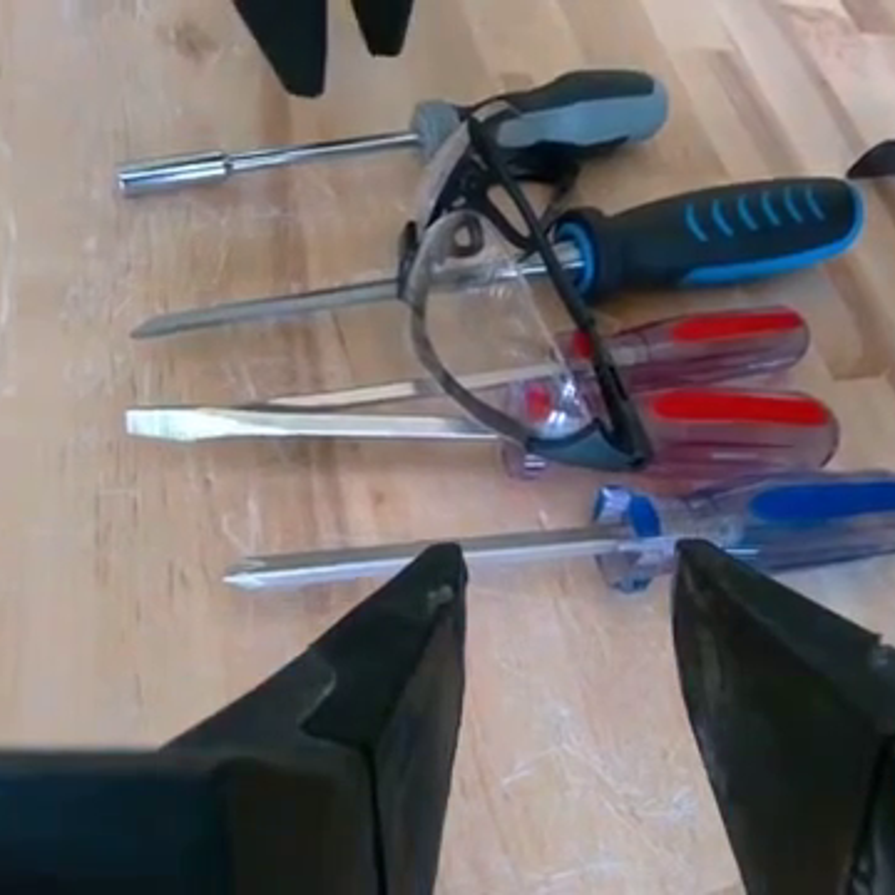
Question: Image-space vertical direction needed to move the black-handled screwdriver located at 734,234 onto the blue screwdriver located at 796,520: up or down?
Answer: down

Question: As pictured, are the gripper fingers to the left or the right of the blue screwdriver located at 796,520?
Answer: left

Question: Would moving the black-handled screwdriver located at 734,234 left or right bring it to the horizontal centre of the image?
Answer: left

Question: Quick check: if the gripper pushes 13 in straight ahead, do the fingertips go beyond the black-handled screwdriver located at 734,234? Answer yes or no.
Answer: Yes

